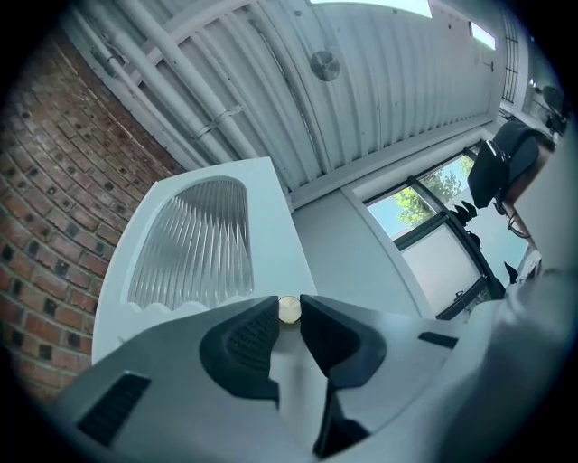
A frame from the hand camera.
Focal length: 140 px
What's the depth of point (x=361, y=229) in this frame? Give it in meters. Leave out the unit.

1.21

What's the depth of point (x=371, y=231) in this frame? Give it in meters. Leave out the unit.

1.15

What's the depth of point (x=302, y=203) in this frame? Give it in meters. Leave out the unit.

1.62

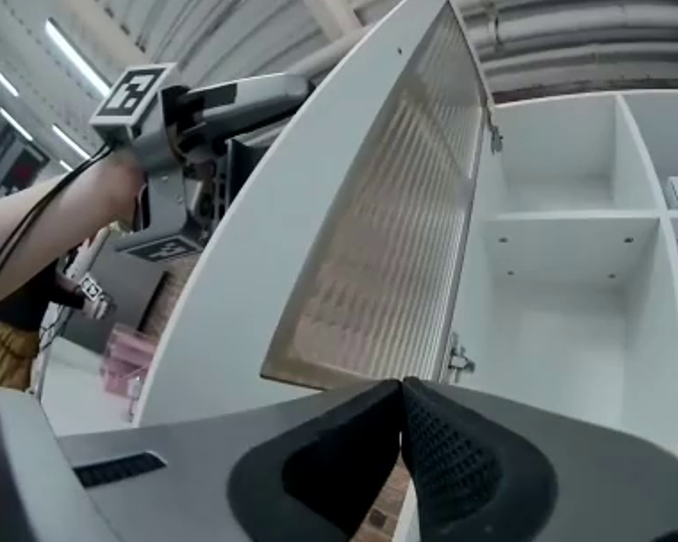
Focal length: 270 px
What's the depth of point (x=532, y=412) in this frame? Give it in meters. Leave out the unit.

0.07

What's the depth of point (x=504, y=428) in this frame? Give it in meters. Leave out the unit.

0.06

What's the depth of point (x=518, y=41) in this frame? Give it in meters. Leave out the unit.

0.69

